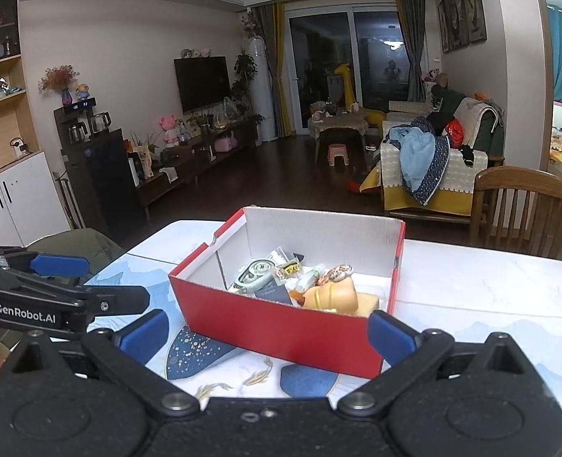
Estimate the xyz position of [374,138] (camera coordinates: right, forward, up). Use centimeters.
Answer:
(117.3, 363.7, 114.0)

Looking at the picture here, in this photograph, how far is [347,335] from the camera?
0.30 meters

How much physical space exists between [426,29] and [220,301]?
4.85 m

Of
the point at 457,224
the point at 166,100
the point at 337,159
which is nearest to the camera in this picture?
the point at 457,224

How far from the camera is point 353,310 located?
0.37 meters

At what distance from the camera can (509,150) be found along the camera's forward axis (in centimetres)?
152.4

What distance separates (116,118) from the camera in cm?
253.2

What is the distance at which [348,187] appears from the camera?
2.72m

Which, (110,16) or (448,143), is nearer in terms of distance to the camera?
(448,143)

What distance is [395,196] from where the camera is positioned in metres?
1.90

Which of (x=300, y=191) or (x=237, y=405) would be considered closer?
(x=237, y=405)

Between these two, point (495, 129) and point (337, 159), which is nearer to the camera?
point (495, 129)

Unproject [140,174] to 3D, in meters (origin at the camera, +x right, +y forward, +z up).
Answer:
(-1.301, 2.622, 0.517)

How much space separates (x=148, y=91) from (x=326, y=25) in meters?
3.00

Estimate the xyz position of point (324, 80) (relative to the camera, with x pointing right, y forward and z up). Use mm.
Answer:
(704, 4512, 2375)

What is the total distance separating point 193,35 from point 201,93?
836mm

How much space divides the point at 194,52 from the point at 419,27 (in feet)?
10.51

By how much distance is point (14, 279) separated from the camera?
114mm

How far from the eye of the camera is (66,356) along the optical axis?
66 mm

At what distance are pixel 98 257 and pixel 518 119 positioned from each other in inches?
89.21

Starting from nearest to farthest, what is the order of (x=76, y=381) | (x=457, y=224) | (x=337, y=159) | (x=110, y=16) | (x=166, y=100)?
(x=76, y=381), (x=457, y=224), (x=110, y=16), (x=166, y=100), (x=337, y=159)

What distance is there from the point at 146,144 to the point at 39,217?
1.35m

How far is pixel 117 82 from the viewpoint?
2438mm
